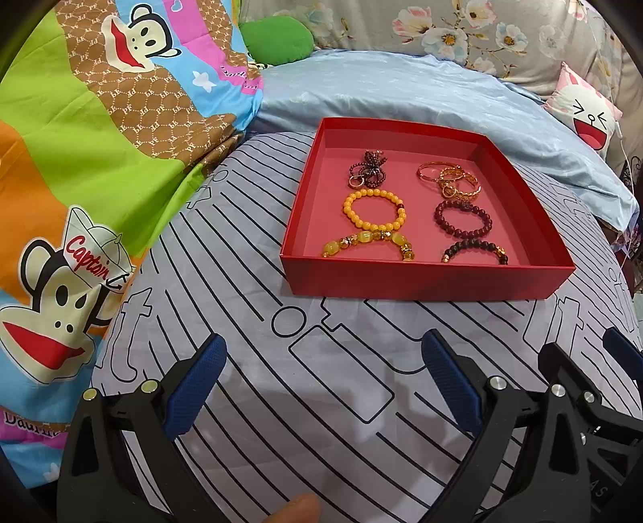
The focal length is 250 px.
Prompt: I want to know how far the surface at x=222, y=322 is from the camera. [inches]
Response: About 7.0 inches.

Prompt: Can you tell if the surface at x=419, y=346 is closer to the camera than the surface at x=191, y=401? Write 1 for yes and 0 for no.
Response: 0

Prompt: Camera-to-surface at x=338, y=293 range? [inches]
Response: About 7.0 inches.

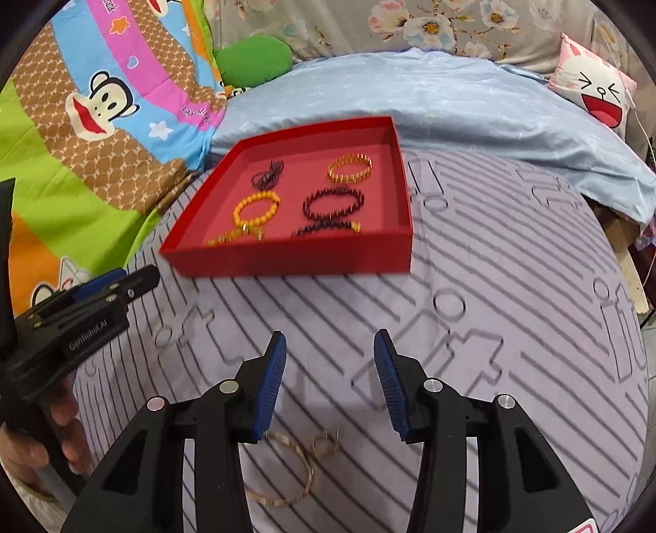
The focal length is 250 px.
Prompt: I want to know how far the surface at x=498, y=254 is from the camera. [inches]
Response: About 7.4 inches.

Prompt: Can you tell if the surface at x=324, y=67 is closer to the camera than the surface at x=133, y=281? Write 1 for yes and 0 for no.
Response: 0

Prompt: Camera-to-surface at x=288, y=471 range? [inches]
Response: About 5.1 inches.

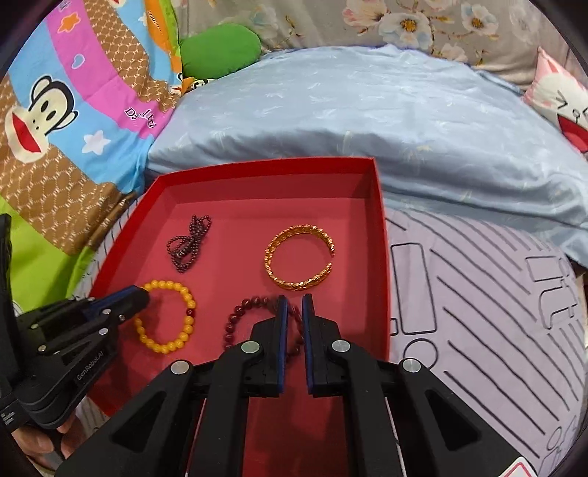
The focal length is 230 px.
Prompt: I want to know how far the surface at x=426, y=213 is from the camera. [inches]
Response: About 7.6 inches.

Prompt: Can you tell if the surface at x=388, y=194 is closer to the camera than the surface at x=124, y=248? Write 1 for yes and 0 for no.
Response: 0

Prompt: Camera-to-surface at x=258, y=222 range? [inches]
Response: About 8.5 inches.

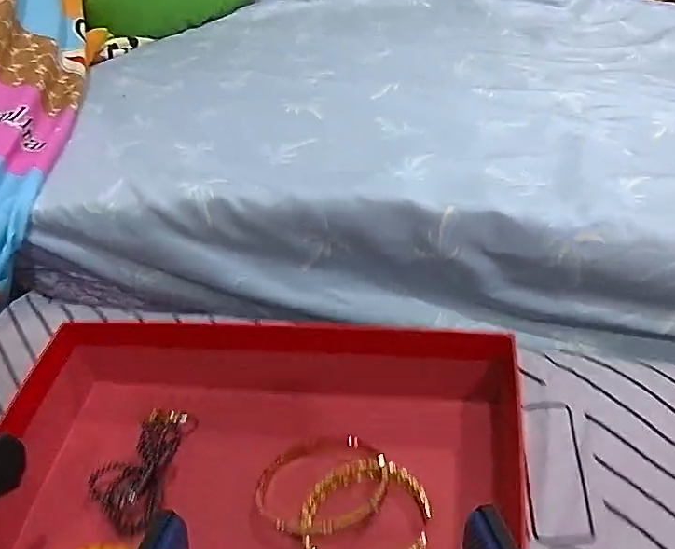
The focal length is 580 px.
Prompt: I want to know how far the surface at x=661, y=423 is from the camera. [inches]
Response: About 10.1 inches.

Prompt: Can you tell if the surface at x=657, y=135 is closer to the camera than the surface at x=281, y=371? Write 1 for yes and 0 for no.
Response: 0

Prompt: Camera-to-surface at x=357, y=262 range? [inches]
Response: About 16.0 inches.

